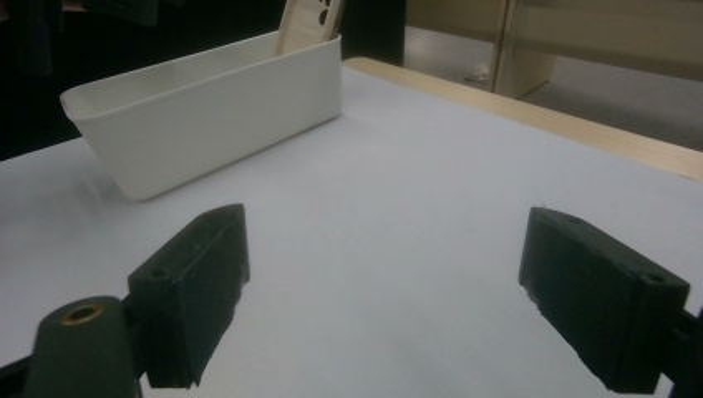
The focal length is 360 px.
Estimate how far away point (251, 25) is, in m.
0.974
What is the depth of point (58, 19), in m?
0.312
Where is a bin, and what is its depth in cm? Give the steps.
Location: (208, 111)
Endpoints: (92, 148), (340, 78)
Span in pixels = sqrt((340 - 92)**2 + (148 - 78)**2) = 258 px
True span ~ 25.7 cm
Depth = focal length * true span / span in pixels = 360 * 25.7 / 258 = 35.9 cm
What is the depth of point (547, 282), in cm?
8.8
